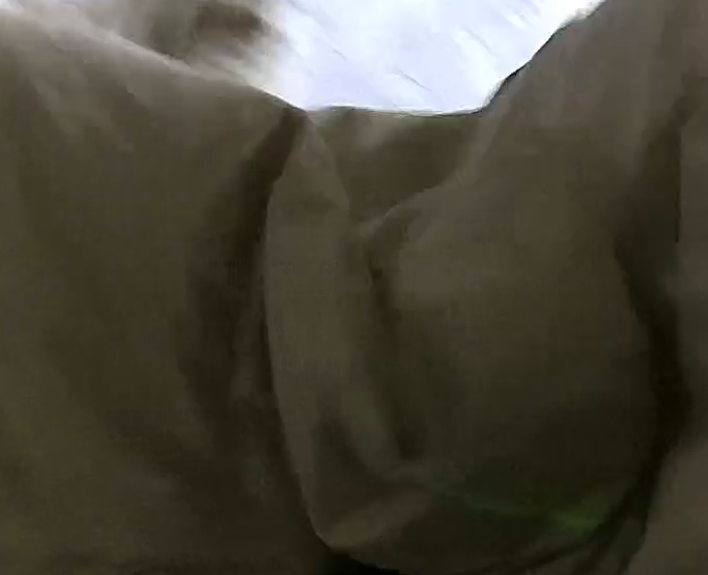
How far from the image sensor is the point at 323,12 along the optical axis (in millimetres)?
307

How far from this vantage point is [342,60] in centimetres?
30.5

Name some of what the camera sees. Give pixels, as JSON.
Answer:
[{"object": "coat", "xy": [313, 341]}]

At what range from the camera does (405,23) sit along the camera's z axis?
1.075 ft

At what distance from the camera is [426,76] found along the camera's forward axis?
326 millimetres

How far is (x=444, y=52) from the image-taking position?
0.334 meters
